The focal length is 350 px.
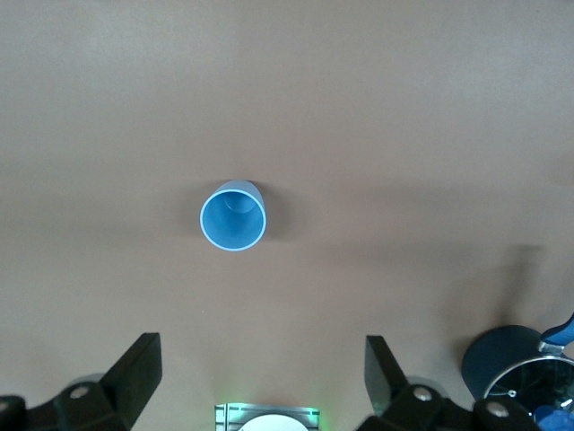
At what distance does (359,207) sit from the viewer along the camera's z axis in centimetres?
52.3

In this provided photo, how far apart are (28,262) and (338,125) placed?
0.532 meters

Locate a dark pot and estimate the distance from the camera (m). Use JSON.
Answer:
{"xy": [520, 364], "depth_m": 0.517}

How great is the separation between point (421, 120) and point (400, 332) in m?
0.353

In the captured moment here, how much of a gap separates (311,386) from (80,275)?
44.5 centimetres

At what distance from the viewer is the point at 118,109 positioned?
0.475 m

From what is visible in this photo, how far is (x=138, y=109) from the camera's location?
1.559 feet

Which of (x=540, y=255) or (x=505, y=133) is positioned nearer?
(x=505, y=133)

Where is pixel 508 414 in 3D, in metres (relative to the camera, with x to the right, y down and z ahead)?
(0.059, 0.053, 0.092)

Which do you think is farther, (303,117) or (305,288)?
(305,288)

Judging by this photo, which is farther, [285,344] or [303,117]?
[285,344]

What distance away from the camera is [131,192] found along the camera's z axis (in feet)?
1.687

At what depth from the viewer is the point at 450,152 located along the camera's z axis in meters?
0.496

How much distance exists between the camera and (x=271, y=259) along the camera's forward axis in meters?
0.551

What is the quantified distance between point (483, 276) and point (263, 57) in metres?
0.477

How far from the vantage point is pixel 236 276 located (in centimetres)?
56.0

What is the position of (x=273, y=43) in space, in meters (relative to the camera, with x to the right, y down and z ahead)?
(-0.021, -0.225, 0.449)

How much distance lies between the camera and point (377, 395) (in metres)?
0.128
